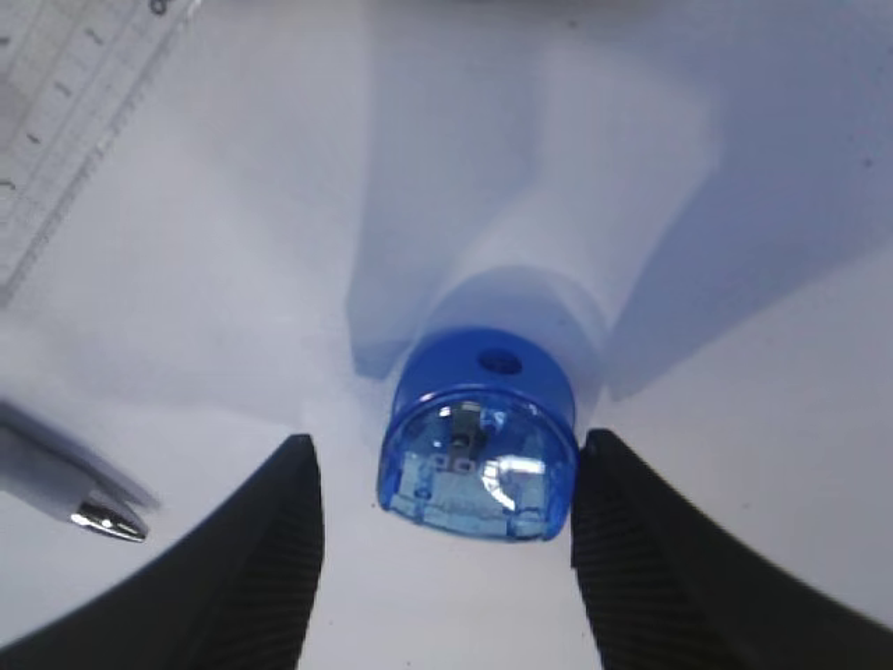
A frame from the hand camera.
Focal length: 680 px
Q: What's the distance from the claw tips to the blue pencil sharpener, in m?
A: 0.007 metres
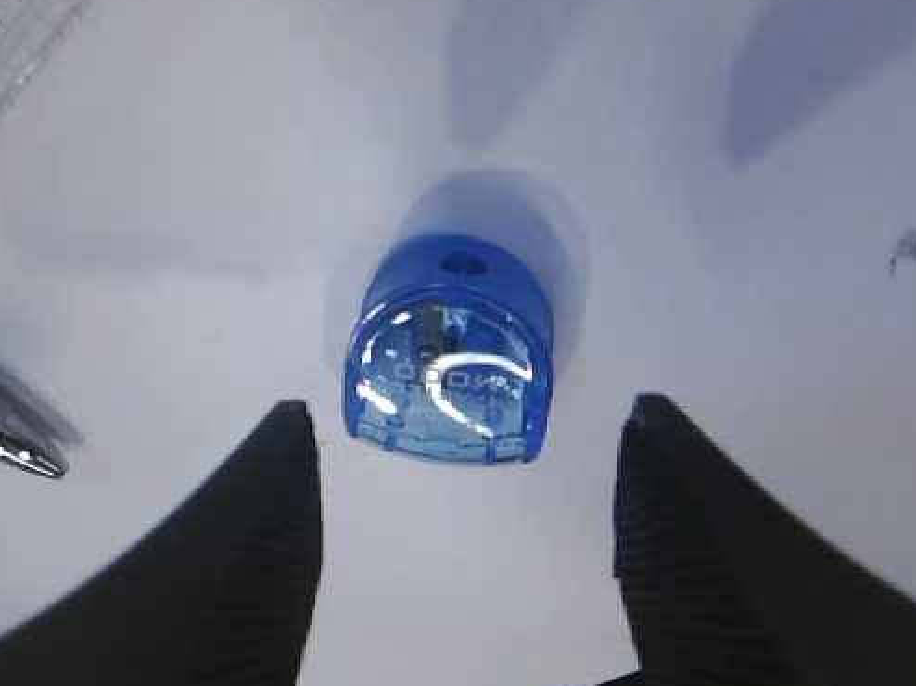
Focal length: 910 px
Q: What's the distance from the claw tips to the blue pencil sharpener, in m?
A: 0.031 metres
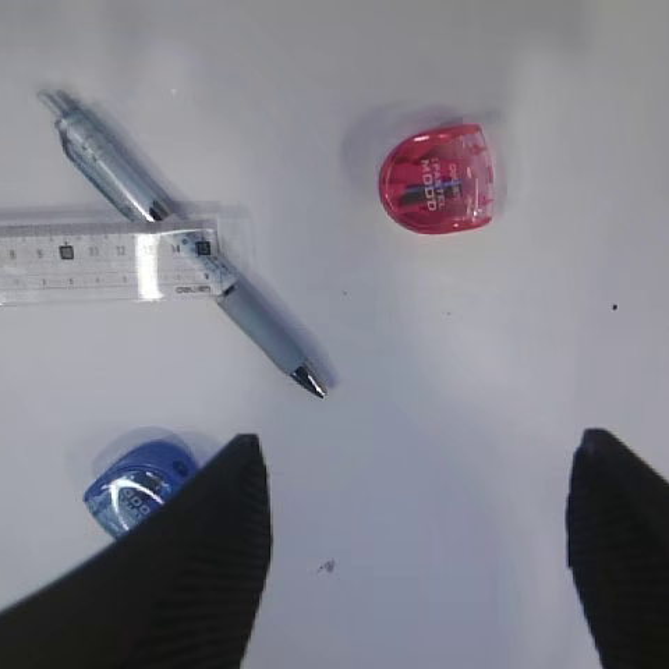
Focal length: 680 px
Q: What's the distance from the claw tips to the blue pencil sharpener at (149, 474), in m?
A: 0.182 metres
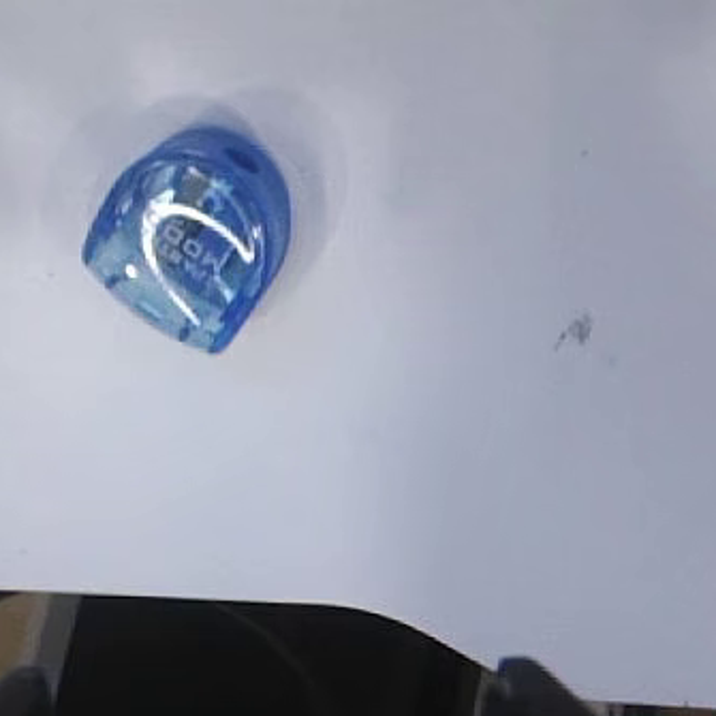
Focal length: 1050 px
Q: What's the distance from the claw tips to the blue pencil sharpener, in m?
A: 0.110 metres
